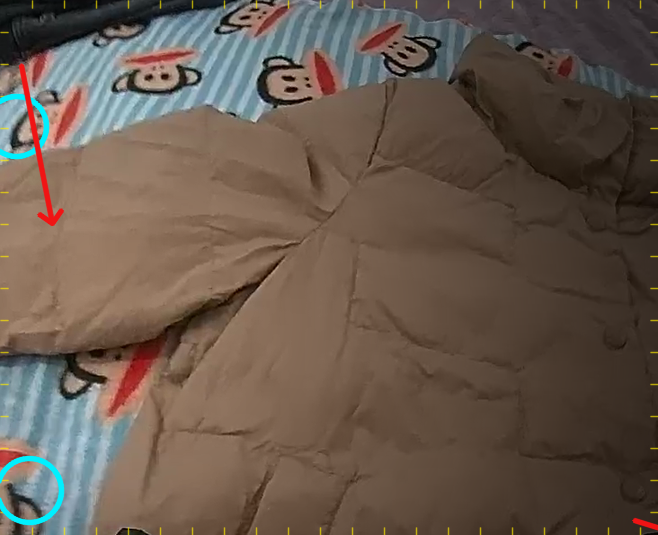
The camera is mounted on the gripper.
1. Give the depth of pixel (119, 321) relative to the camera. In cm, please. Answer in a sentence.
The range from the camera to pixel (119, 321) is 29.4 centimeters.
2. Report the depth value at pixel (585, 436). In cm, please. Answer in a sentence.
By my estimate, pixel (585, 436) is 26.5 centimeters from the camera.
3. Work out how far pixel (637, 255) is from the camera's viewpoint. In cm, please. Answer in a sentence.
Pixel (637, 255) has a depth from the camera of 36.4 centimeters.
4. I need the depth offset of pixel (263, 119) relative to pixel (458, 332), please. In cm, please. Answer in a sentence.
The depth of pixel (263, 119) exceeds that of pixel (458, 332) by 8.3 centimeters.
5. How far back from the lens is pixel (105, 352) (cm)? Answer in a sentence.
Pixel (105, 352) has a depth from the camera of 31.1 centimeters.
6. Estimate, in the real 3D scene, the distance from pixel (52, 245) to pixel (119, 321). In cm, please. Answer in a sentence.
The actual distance between pixel (52, 245) and pixel (119, 321) is close to 7.8 centimeters.
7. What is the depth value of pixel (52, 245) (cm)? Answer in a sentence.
Along the camera's viewing axis, pixel (52, 245) is 32.1 centimeters out.
